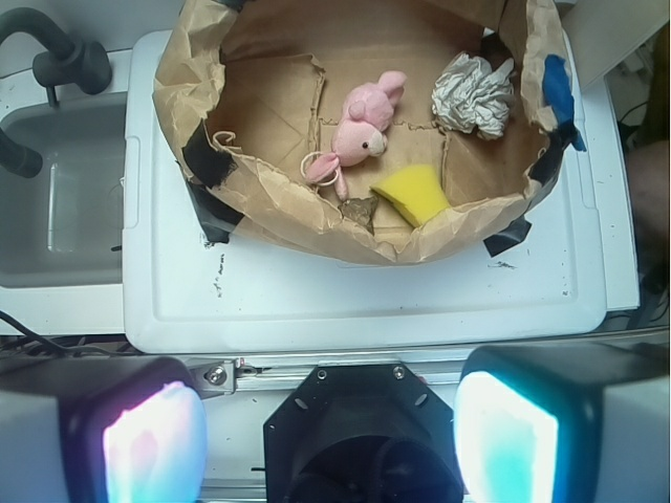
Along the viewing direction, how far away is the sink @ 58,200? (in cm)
37.5
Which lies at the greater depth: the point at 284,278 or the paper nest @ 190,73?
point at 284,278
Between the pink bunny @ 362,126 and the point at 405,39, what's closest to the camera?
pink bunny @ 362,126
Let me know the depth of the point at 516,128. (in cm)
26.3
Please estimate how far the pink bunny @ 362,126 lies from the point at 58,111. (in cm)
30.5
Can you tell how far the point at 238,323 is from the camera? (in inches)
11.1
